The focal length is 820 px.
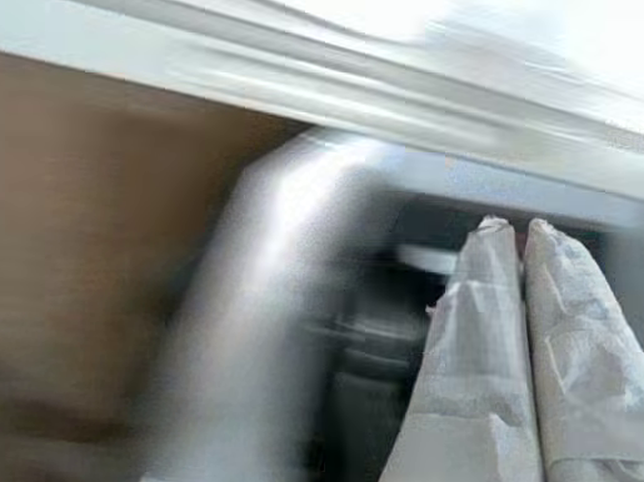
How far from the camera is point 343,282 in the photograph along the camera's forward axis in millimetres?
711

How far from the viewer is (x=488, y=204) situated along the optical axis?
2.359 ft

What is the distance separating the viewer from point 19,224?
0.869m

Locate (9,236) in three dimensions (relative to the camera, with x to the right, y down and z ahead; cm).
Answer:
(-30.8, -0.2, 87.0)

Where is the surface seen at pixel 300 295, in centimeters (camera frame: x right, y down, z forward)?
(-1.6, 4.7, 69.3)

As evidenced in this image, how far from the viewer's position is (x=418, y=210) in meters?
0.707

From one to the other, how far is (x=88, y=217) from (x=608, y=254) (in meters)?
0.529

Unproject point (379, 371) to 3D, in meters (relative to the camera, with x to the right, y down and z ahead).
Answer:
(0.053, 0.120, 0.742)

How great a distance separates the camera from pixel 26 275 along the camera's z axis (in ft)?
2.889

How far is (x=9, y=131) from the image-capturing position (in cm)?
84.1

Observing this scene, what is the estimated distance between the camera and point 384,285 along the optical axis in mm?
732

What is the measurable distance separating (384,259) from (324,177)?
0.315 feet

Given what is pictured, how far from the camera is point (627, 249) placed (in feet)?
2.536

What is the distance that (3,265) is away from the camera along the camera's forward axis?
87.4cm
